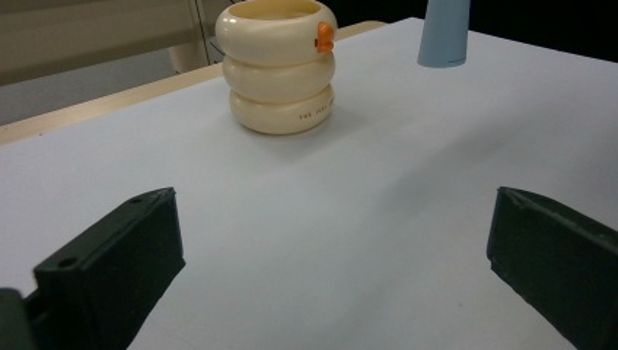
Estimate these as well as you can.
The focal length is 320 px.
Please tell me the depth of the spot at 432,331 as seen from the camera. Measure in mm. about 165 millimeters
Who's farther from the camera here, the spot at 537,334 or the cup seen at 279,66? the cup seen at 279,66
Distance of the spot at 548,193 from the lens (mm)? about 239 millimeters
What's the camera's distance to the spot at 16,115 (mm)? about 1727 millimeters
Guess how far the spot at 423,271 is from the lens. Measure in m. about 0.191 meters
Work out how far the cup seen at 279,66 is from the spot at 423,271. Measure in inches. about 7.3 inches
